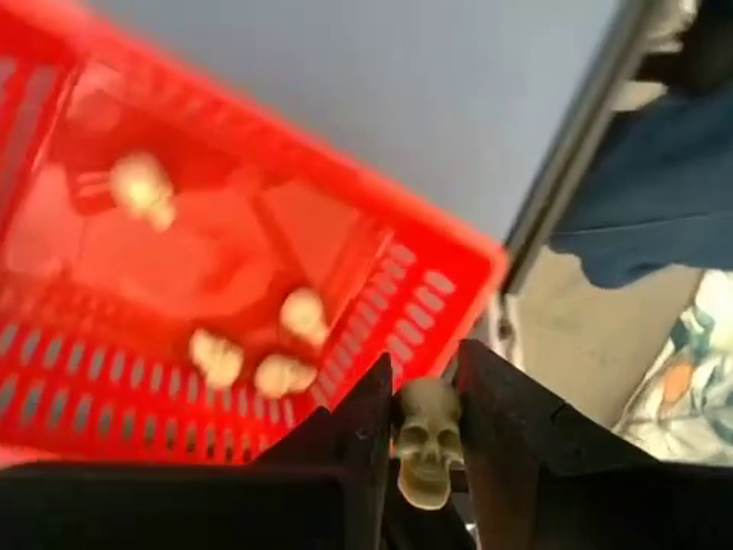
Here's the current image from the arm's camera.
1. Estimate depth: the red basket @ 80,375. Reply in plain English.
6.6in or so.
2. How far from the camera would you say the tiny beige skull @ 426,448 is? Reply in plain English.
Estimated at 3.5in.
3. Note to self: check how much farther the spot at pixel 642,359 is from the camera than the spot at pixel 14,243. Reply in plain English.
The spot at pixel 642,359 is 41.9in farther back.
